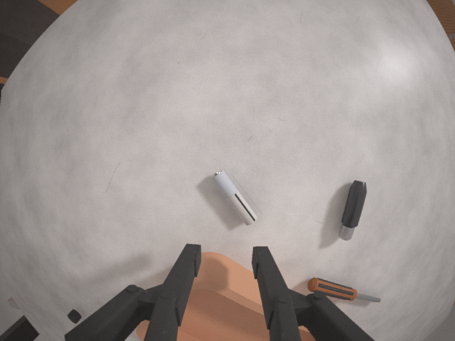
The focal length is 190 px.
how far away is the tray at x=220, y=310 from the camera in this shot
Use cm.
15.7 centimetres
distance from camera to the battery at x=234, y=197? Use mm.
135 millimetres
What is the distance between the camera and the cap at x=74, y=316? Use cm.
16.5 centimetres
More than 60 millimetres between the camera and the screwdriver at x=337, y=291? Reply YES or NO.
YES
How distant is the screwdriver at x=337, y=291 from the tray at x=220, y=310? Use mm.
116 millimetres
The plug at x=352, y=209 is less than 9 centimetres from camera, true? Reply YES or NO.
NO
